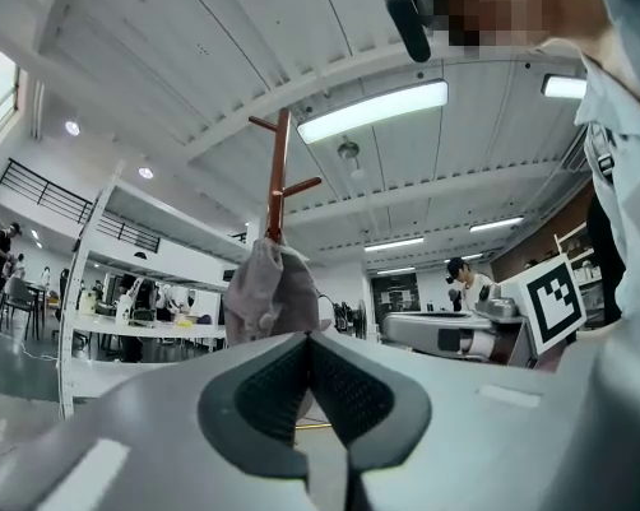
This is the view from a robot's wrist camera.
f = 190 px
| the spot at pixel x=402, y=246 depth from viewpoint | 421.3 centimeters |
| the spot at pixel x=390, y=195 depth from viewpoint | 274.3 centimeters |
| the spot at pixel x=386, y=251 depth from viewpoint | 431.4 centimeters |
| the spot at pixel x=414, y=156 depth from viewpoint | 208.0 centimeters |
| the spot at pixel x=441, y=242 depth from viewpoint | 432.6 centimeters |
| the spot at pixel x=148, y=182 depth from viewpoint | 360.9 centimeters |
